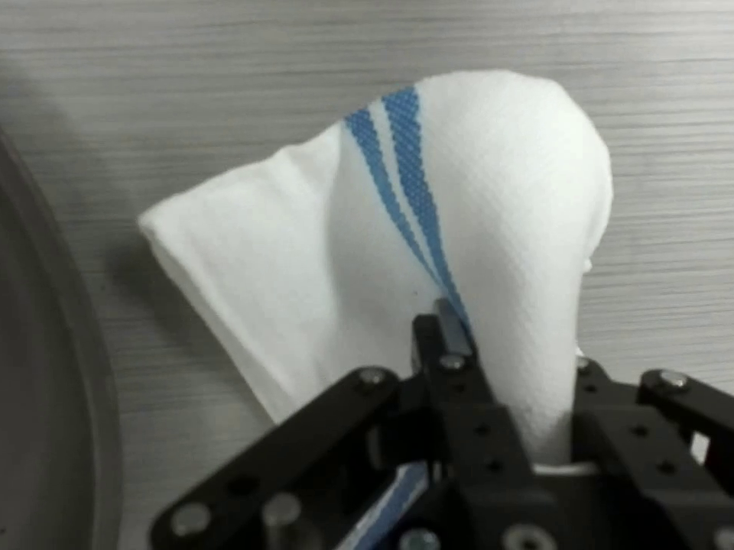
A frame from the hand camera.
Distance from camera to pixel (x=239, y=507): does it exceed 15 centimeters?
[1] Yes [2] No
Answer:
2
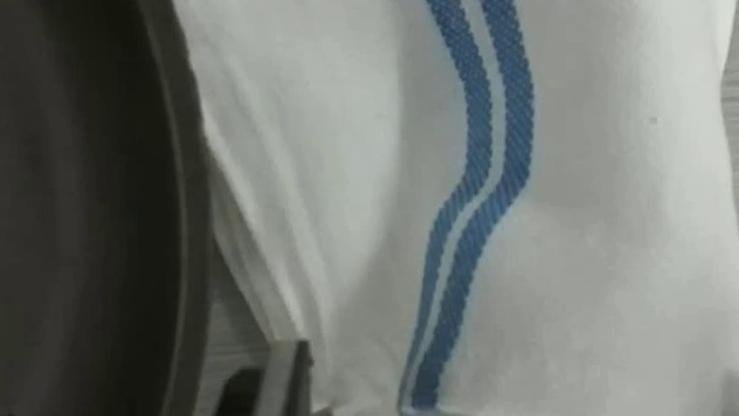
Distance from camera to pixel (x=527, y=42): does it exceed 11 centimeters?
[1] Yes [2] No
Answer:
1
